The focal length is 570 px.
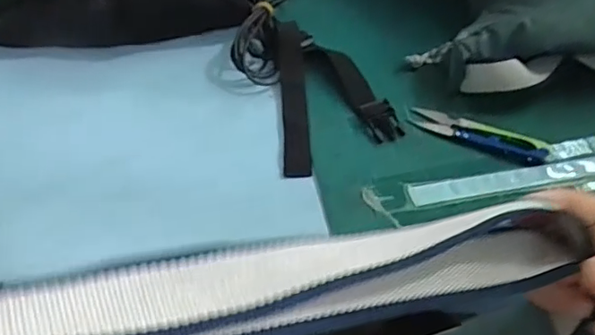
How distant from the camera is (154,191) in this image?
1.591 ft

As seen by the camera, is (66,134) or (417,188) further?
(66,134)

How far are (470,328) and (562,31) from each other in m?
0.295

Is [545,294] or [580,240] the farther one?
[545,294]

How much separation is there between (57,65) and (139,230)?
0.210m

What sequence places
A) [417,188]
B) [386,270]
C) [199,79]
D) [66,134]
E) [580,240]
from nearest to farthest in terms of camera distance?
[386,270] → [580,240] → [417,188] → [66,134] → [199,79]

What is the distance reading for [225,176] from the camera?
490 mm

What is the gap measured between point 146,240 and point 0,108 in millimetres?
190

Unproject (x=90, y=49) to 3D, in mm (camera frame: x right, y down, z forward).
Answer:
(-213, -121, 585)

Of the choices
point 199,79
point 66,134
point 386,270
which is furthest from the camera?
point 199,79

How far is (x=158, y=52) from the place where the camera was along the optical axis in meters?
0.590

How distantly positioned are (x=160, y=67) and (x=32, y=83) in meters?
0.120

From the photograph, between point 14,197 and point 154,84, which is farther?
point 154,84

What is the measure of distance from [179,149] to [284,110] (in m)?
0.101

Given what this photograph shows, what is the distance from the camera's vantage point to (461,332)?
0.363m

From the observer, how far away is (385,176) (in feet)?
1.543

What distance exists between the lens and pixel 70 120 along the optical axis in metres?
0.518

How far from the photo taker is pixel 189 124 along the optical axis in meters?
0.526

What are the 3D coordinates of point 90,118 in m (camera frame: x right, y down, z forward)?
(-0.190, -0.045, 0.524)

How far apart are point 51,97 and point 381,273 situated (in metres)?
0.403

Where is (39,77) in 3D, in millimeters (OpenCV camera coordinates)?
(-247, -86, 546)

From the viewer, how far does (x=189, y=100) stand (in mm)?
543

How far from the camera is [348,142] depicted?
0.496 metres
